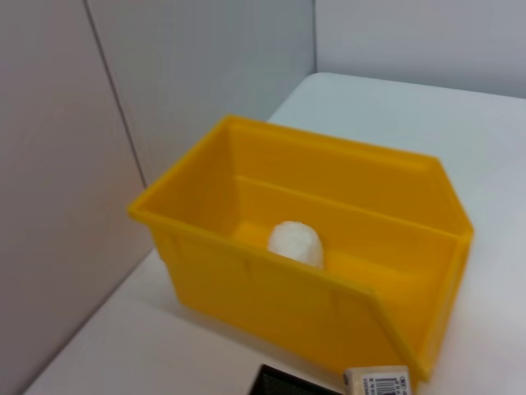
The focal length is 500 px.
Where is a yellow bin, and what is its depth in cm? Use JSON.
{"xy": [384, 210], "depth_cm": 41.1}
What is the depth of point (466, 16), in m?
0.65
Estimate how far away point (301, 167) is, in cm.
42.7
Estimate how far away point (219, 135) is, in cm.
42.8
